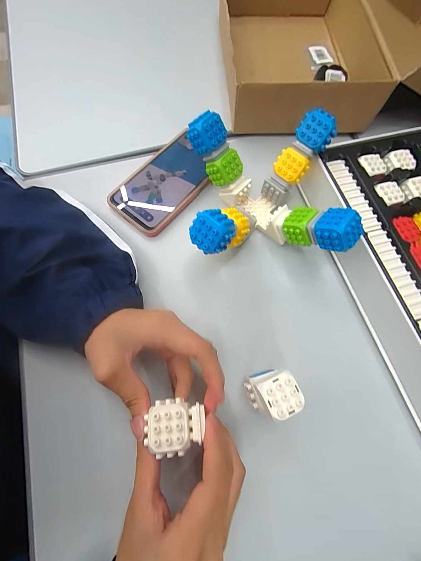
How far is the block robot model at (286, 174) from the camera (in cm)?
26.9
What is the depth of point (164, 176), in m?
0.311
